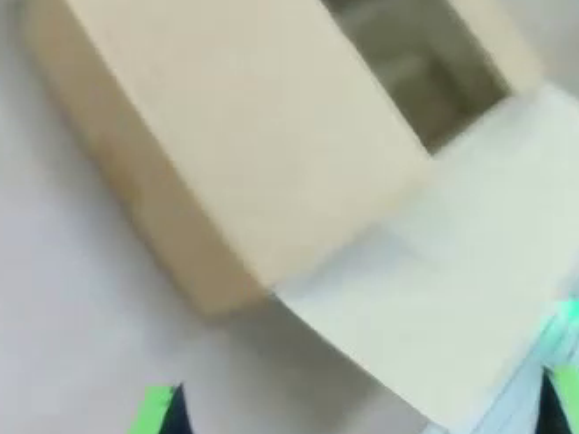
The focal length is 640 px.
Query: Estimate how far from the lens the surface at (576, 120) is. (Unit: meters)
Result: 0.513 meters
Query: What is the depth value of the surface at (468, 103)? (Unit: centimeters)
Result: 61.8 centimeters
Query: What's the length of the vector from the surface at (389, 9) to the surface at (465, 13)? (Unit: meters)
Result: 0.170 meters
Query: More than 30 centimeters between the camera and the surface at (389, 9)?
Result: Yes
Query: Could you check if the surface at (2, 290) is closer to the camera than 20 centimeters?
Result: No
